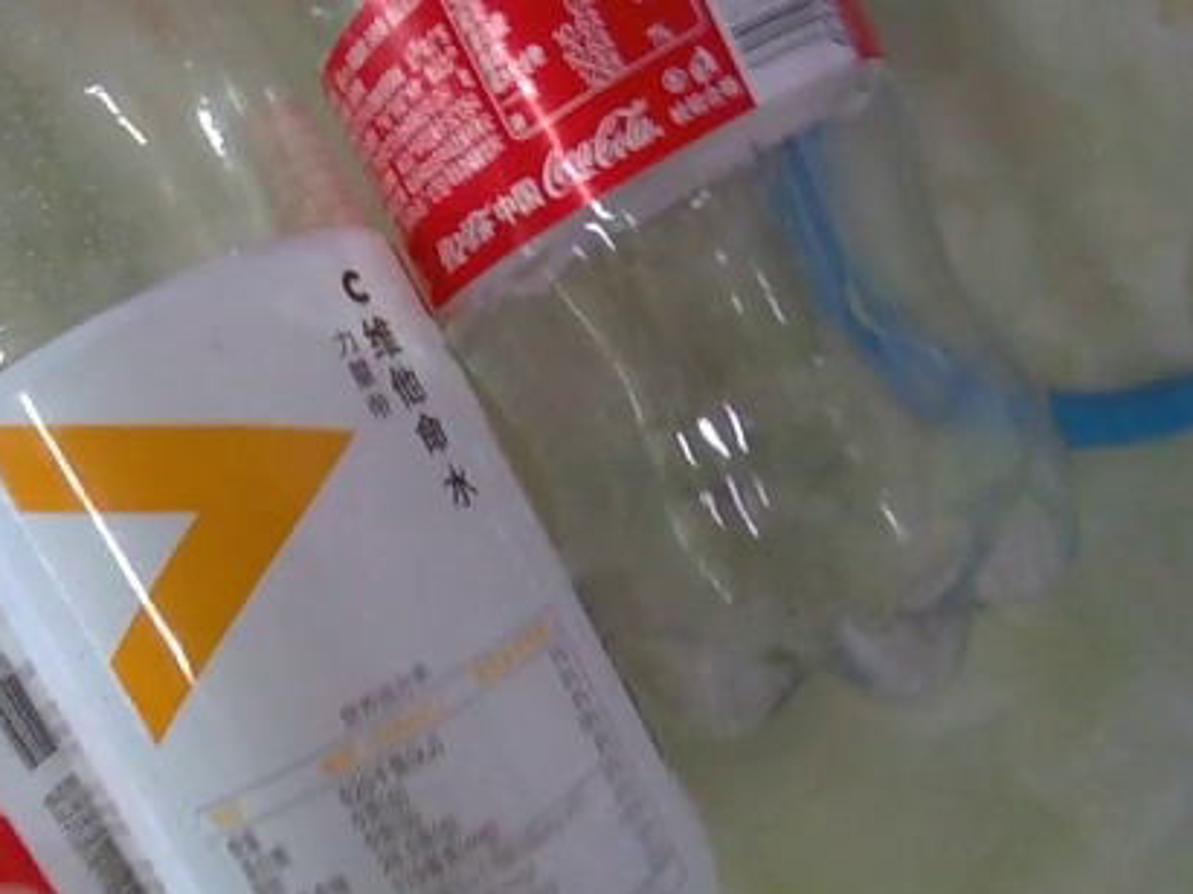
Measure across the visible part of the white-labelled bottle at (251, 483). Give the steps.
Real span: about 5.6 cm
Edge pixels: (6, 629), (450, 366)
Apparent span = sqrt((450 - 6)^2 + (629 - 366)^2) = 516 px
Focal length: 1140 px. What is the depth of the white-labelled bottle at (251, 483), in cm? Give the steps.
Distance from the camera = focal length * real span / apparent span = 1140 * 5.6 / 516 = 12.4 cm
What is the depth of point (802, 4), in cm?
11.6
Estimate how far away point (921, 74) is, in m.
0.172
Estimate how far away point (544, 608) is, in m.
0.119
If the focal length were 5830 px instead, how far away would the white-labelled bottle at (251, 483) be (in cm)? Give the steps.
Distance from the camera = focal length * real span / apparent span = 5830 * 5.6 / 516 = 63.3 cm
